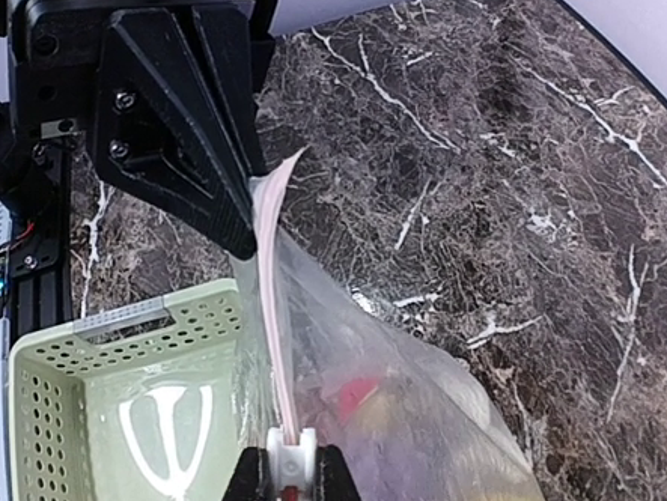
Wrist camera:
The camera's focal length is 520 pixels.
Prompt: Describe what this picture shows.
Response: Black gripper parts hold a translucent zip bag with colourful contents above a dark marbled surface, beside a pale green basket.

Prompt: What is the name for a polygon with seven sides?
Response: A heptagon

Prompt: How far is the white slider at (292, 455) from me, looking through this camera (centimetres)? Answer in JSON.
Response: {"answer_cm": 9.2}

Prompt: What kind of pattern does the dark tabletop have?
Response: It has a marble pattern with pale, branching veins.

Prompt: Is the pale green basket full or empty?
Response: Empty

